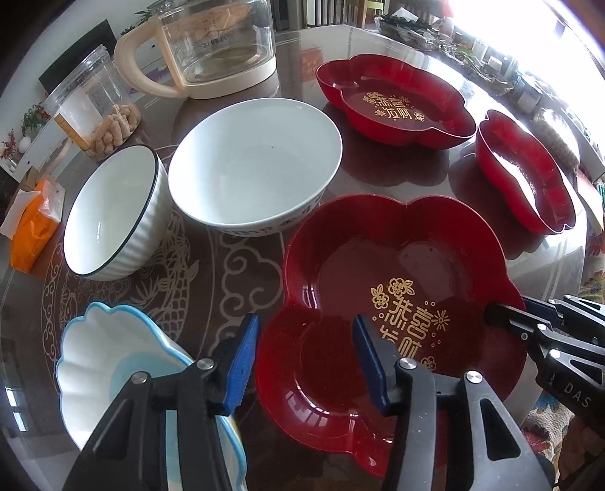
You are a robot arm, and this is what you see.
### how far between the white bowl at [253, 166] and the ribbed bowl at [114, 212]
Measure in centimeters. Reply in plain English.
The actual distance between the white bowl at [253, 166] and the ribbed bowl at [114, 212] is close to 13.3 cm.

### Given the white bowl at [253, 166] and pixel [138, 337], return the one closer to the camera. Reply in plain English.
In the depth comparison of the white bowl at [253, 166] and pixel [138, 337], the closer one is pixel [138, 337].

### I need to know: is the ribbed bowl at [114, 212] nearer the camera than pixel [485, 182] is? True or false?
true

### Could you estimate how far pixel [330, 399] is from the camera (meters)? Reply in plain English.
From where the picture was taken, pixel [330, 399] is about 0.126 m away.

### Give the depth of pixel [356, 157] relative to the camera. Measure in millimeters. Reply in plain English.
In camera coordinates, pixel [356, 157] has a depth of 192 mm.

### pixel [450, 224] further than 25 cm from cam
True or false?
false

